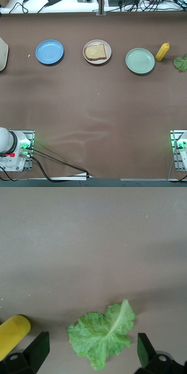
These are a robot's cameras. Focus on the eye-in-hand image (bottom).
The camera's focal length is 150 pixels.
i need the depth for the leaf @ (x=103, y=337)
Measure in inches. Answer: ~11 inches.
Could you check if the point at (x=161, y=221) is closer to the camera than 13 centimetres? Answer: No.
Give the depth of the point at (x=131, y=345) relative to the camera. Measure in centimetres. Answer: ~30 centimetres.
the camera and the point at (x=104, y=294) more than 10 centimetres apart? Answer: Yes.
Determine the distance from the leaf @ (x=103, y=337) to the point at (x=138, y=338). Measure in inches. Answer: ~6 inches.
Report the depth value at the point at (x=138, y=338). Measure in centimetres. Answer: ~14 centimetres.
